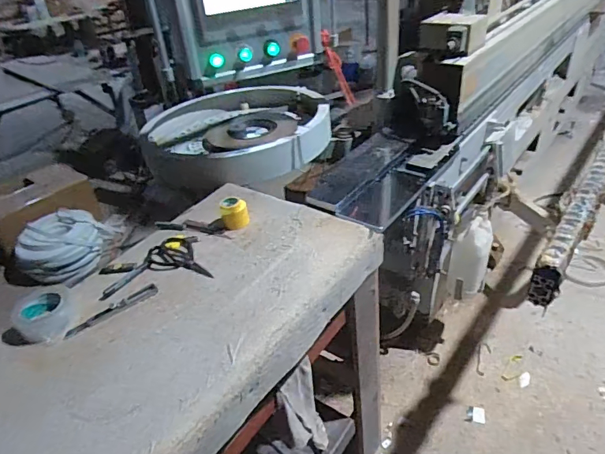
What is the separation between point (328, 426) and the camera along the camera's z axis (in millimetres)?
1283

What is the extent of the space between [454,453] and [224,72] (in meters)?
1.475

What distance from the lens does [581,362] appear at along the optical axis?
1773 mm

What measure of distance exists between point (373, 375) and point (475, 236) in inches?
24.95

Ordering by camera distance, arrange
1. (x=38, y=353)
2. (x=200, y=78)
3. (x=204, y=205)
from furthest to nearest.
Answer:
(x=204, y=205)
(x=200, y=78)
(x=38, y=353)

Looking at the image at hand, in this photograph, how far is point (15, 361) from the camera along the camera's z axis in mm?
824

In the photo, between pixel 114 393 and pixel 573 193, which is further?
pixel 573 193

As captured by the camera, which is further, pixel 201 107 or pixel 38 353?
pixel 201 107

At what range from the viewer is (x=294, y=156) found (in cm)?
132.3

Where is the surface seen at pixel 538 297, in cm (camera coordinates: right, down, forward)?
(52.3, 15.7, 96.7)

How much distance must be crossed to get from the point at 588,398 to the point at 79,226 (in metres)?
2.492

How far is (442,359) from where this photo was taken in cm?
186.1

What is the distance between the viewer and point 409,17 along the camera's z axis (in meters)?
1.471

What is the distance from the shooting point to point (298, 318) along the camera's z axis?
851mm

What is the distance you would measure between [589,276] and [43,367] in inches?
91.55

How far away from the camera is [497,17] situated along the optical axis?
1.625 m

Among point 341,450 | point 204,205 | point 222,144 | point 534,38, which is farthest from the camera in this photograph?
point 534,38

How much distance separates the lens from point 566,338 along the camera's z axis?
1.877 meters

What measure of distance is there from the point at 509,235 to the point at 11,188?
2720mm

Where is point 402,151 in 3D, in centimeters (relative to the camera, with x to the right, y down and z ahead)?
(30.6, -23.0, 133.1)

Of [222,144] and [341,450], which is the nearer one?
[341,450]

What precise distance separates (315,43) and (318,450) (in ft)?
3.644

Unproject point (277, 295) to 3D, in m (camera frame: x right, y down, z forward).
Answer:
(-0.050, 0.140, 0.894)
